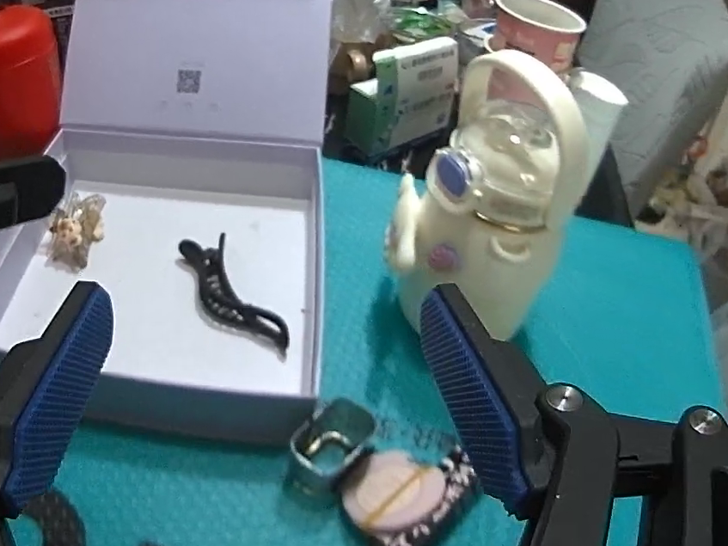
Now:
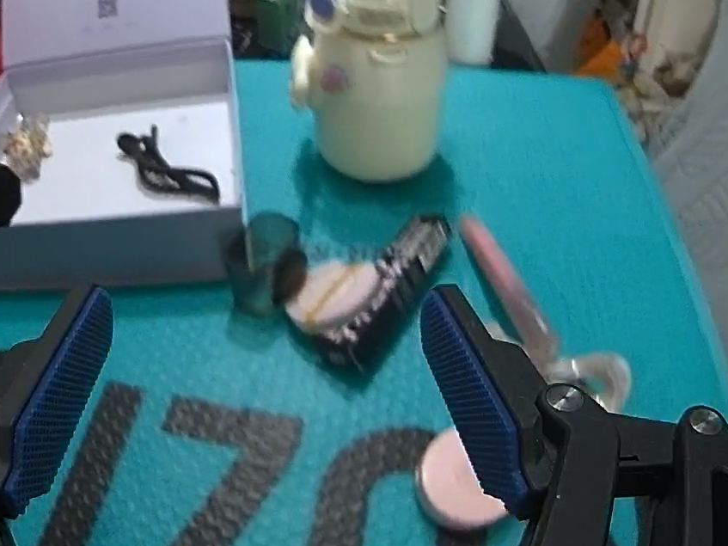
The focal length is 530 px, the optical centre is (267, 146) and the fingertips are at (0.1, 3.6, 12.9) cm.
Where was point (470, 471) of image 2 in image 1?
out of view
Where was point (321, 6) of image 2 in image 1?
[451, 178]
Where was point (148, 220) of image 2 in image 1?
[213, 392]
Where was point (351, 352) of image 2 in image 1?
out of view
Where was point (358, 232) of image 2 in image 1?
[427, 409]
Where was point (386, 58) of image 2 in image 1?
[508, 253]
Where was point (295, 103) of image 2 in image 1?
[392, 265]
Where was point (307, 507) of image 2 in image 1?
out of view
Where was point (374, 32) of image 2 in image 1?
[502, 220]
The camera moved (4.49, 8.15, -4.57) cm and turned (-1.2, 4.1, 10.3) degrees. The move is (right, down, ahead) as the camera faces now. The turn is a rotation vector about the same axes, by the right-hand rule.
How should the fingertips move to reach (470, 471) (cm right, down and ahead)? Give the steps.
Match in image 1: out of view, so can't triangulate
Estimated depth ≈ 18.9 cm
Right of the camera ≈ 8.9 cm
Down from the camera ≈ 14.3 cm
From the fingertips = (right, down, depth) − fingertips = (8.9, 14.3, 18.9) − (0.1, 3.6, 12.9) = (8.8, 10.7, 6.0) cm
Between the fingers? no
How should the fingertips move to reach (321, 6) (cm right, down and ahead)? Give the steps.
Match in image 1: (451, 178)
Lens distortion: small
Without the rotation = (451, 178) rotated by (1.2, -4.1, -10.3) degrees = (411, 137)
Shift in y = 137 − 6 = 131 px
Pixels from centre = 137 − 146 = -9 px
Depth = (focal length × move down − pixels from centre × move ahead) / shift = (530 × 8.15 − (-9) × (-4.57)) / 131 = (4319.5 − 41.13) / 131 = 4278.37 / 131 = 32.7 cm
Right of the camera ≈ 3.5 cm
Down from the camera ≈ -8.9 cm
From the fingertips = (right, down, depth) − fingertips = (3.5, -8.9, 32.7) − (0.1, 3.6, 12.9) = (3.4, -12.5, 19.8) cm
Between the fingers? no
